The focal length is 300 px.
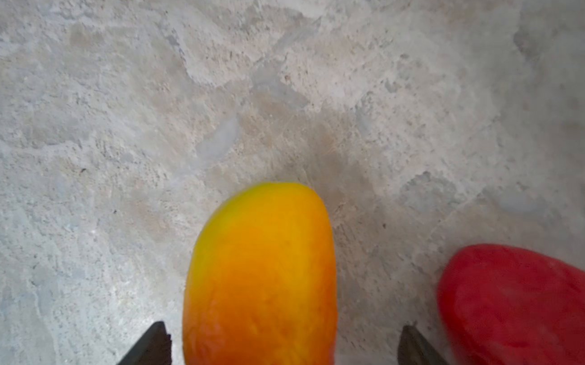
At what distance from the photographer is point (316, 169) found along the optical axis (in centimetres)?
11.7

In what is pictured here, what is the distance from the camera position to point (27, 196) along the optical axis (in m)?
0.127

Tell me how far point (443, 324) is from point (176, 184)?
10.7 cm

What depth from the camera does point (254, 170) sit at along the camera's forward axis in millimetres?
119

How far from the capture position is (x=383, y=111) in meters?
0.115

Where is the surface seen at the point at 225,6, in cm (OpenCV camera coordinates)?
(-2.8, -6.8, 12.2)

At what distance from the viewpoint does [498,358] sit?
8.4 cm

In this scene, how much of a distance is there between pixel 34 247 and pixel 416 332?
14.7cm

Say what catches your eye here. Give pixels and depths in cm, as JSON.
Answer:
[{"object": "red fruit", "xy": [552, 325], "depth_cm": 8.2}]

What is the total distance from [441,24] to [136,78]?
12.5 centimetres

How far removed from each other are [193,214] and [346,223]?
2.34 inches

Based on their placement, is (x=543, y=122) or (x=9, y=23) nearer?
(x=543, y=122)

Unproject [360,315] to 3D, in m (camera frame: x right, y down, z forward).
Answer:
(0.025, 0.045, 0.113)

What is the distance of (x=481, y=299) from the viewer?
3.64 inches

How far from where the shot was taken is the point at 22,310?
0.411ft

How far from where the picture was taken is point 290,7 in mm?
120
